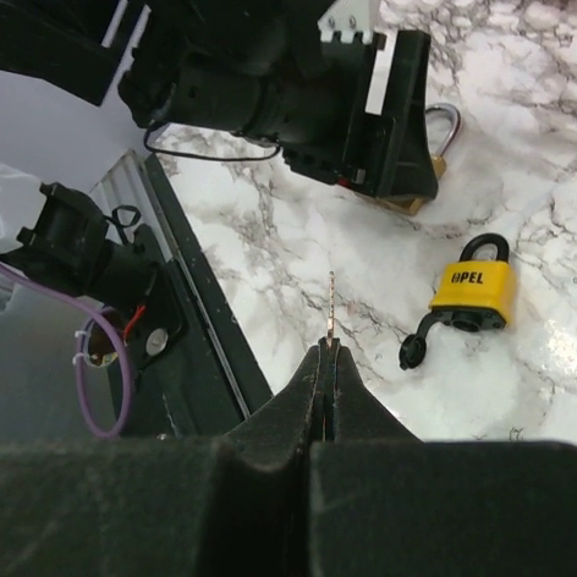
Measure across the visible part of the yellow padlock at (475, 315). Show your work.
Physical size: about 4.2 cm
Edge pixels: (437, 293), (496, 328)
Size in the image = sqrt((496 - 437)^2 + (328 - 293)^2) = 69 px
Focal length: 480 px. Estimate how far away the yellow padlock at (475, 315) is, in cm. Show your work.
Depth = focal length * physical size / size in the image = 480 * 4.2 / 69 = 29.2 cm
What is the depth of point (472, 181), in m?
0.360
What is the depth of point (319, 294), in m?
0.396
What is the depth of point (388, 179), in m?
0.297
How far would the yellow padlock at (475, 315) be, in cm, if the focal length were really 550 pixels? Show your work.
Depth = focal length * physical size / size in the image = 550 * 4.2 / 69 = 33.5 cm
